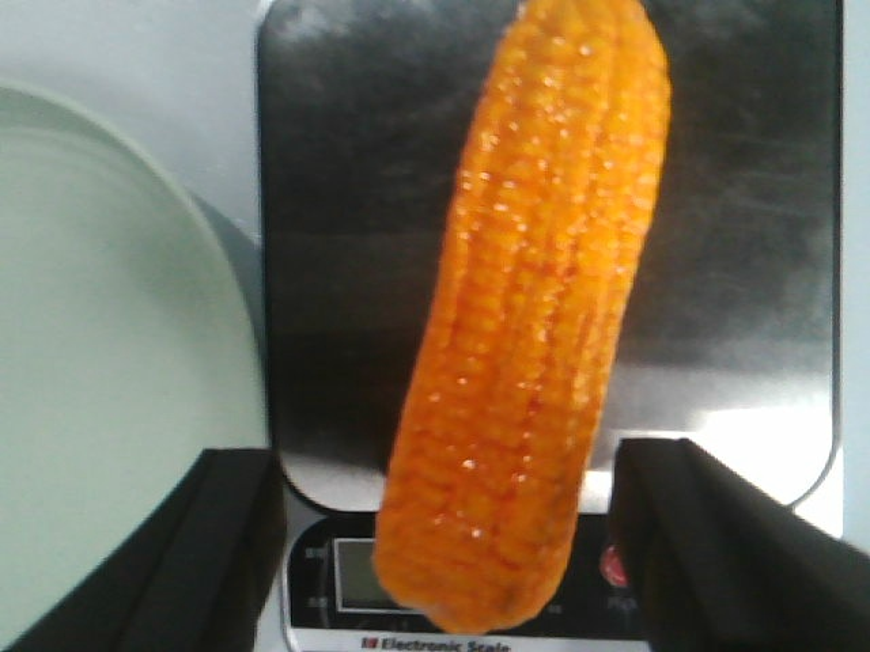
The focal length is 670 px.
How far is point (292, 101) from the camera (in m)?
0.165
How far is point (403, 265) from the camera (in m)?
0.164
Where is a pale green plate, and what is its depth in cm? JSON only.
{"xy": [131, 374], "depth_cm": 21.1}
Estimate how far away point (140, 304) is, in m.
0.208
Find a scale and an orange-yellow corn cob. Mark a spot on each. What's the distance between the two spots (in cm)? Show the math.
Scale: at (370, 82), depth ~ 16.2 cm
Orange-yellow corn cob: at (558, 179), depth ~ 12.3 cm
Difference in the image plane ~ 4.9 cm
Depth difference = 16.2 - 12.3 = 3.9 cm
Straight-line distance = sqrt(difference in the image plane**2 + depth difference**2) = sqrt(4.9**2 + 3.9**2) = 6.3 cm
